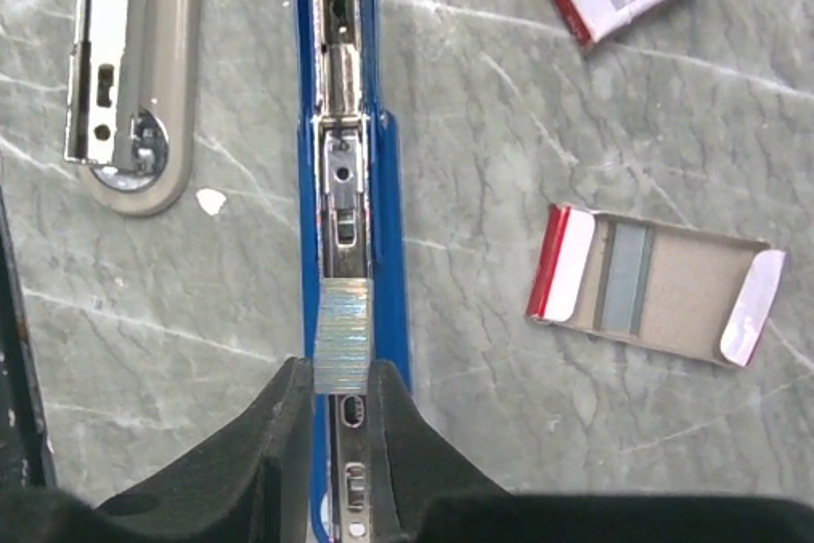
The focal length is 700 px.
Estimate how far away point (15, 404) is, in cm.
24.7
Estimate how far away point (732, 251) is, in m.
0.23
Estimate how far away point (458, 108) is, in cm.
22.7
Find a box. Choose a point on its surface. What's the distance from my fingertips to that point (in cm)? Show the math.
Where the fingertips would meet: pixel (338, 376), depth ≈ 14.9 cm
Box: pixel (667, 288), depth ≈ 22.5 cm
Forward = object depth - fingertip depth = 22.5 - 14.9 = 7.6 cm
Right of the fingertips ≈ 10.3 cm
Down from the fingertips ≈ -1.9 cm
Total distance = √(forward² + right² + down²) = √(7.6² + 10.3² + (-1.9)²) = 12.9 cm
